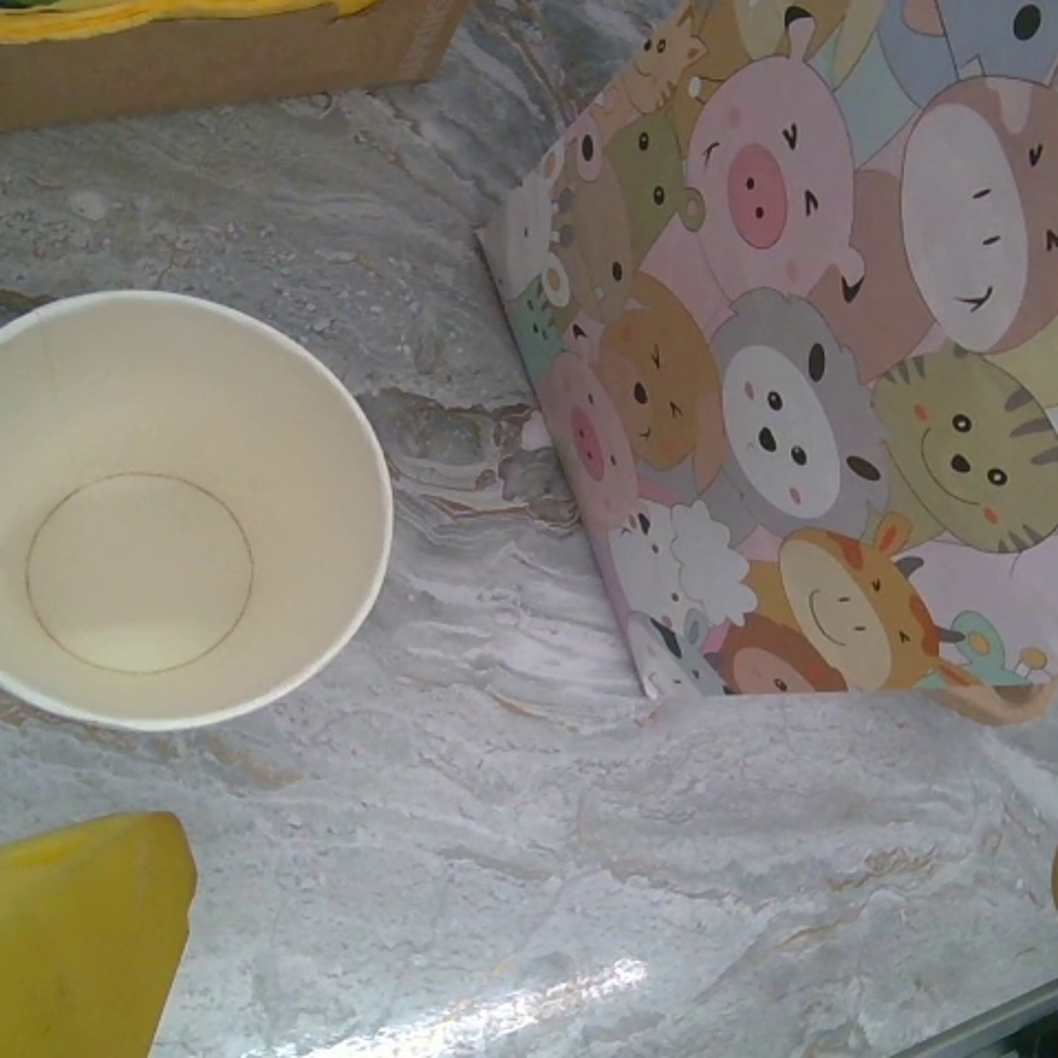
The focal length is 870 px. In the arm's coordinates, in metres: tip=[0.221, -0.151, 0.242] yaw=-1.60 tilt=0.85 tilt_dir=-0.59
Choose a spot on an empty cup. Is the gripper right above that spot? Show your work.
Empty cup: at (144, 508)
Spot straight below the gripper: (260, 778)
Gap right in the picture ≈ -0.045 m
Gap up in the picture ≈ 0.081 m
Picture right, in the arm's axes = (cos(yaw), sin(yaw)) = (cos(-1.60), sin(-1.60)) = (-0.029, -1.000)
Picture up, in the arm's axes = (-sin(yaw), cos(yaw)) = (1.000, -0.029)
Move = gap right * picture right + gap up * picture up = -0.045 * (-0.029, -1.000) + 0.081 * (1.000, -0.029) = (0.082, 0.043) m
New position = tip + move = (0.221, -0.151) + (0.082, 0.043) = (0.303, -0.108) m
Length of the move = sqrt(0.082^2 + 0.043^2) = 0.093 m
Lined up (within 0.02 m)? 0.093 >= 0.02, so no
